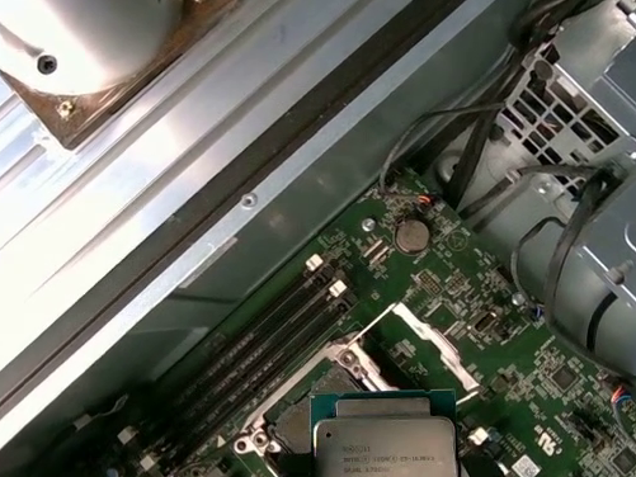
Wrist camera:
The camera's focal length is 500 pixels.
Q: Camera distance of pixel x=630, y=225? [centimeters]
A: Approx. 21.5 cm.
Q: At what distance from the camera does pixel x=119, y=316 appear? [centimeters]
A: Approx. 16.2 cm.
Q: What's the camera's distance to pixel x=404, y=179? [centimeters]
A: Approx. 31.1 cm.
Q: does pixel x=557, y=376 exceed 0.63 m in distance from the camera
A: No.
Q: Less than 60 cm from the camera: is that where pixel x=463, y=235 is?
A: Yes.
